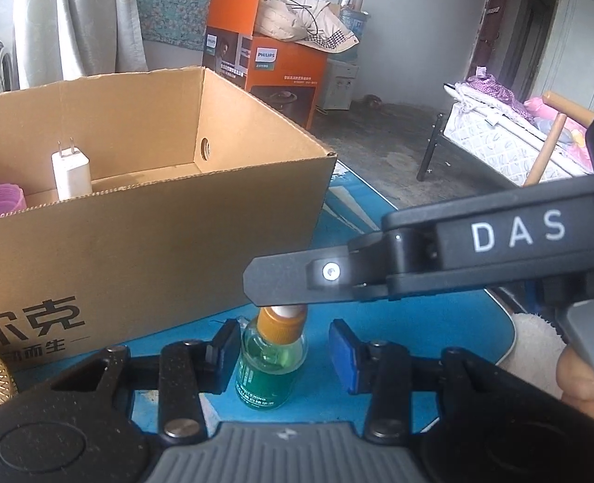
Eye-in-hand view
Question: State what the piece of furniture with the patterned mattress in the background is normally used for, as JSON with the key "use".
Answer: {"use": "sleeping or resting"}

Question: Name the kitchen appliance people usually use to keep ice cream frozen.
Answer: A freezer

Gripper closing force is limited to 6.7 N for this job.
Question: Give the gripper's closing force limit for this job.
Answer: 6.7 N

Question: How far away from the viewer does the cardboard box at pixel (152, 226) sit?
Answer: about 0.16 meters

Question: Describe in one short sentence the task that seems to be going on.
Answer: The gripper seems to be reaching for a small green bottle.

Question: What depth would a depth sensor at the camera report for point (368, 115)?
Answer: about 2.37 meters

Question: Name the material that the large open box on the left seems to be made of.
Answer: Brown corrugated cardboard

